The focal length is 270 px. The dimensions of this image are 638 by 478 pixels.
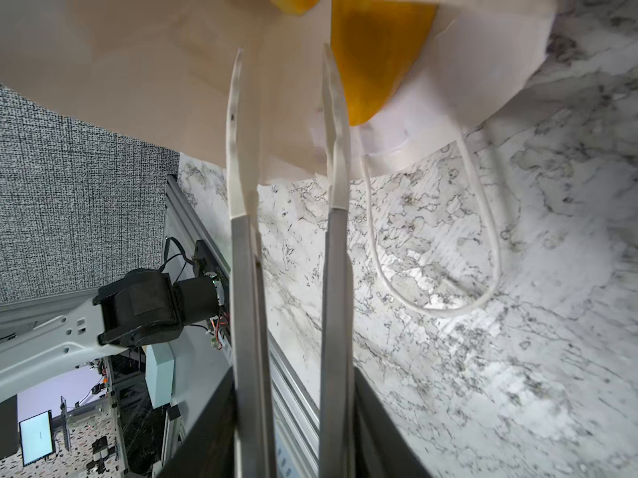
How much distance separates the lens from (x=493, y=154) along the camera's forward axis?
154 millimetres

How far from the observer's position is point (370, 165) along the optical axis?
0.21 metres

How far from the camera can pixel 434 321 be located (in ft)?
0.62

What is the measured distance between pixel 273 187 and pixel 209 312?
0.21 meters

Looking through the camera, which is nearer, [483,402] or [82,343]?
[483,402]

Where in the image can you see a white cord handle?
(438, 308)

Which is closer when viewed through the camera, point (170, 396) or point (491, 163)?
point (491, 163)

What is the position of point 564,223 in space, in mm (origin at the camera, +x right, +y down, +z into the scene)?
(117, -7, 139)

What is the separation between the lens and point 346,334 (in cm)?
7.7

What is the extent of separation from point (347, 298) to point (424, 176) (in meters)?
0.13

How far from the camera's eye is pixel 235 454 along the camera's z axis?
0.07 m

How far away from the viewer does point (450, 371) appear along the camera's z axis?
0.605 feet

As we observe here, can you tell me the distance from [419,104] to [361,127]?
45 millimetres

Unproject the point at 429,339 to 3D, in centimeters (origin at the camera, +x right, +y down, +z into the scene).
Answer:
(7.4, 6.4, 19.2)

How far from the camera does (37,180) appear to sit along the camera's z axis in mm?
438

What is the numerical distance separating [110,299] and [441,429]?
0.36 metres

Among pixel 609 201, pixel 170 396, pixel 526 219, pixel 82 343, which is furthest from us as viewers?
pixel 170 396

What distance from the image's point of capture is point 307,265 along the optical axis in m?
0.27
